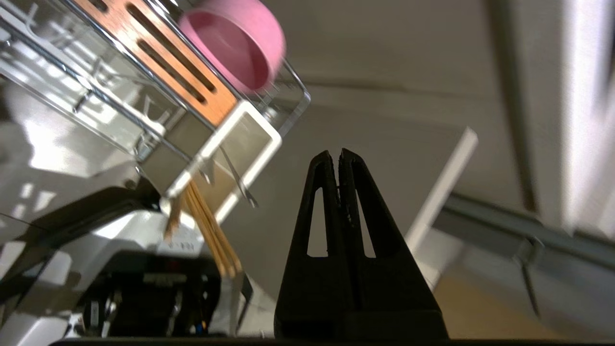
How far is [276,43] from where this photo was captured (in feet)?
1.110

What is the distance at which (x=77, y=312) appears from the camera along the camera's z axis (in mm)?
604

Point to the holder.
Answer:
(231, 153)

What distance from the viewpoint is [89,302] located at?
0.604 metres

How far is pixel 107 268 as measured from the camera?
0.618m

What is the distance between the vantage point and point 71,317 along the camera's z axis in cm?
60.2

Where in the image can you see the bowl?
[235, 43]

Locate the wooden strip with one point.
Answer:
[168,67]

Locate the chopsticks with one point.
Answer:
(211,230)
